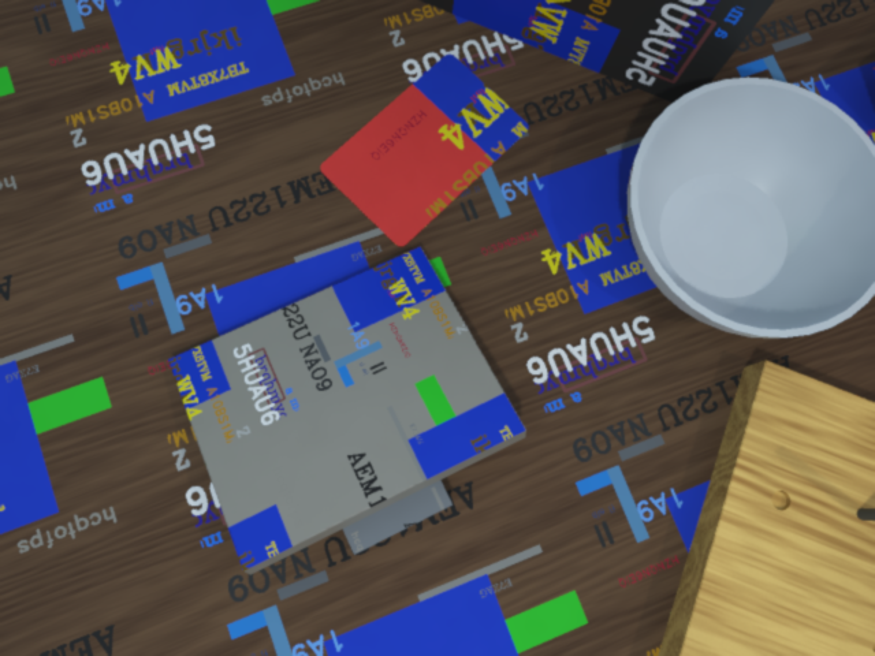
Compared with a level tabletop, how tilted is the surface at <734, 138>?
roughly 51 deg
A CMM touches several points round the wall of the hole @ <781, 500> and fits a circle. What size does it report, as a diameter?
roughly 0.3 inches
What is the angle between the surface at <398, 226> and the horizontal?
roughly 0 deg
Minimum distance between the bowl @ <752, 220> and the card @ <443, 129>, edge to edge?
roughly 2.2 inches
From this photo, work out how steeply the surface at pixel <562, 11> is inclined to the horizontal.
roughly 90 deg
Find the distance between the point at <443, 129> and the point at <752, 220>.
roughly 5.9 inches
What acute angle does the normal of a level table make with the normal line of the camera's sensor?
roughly 13 deg
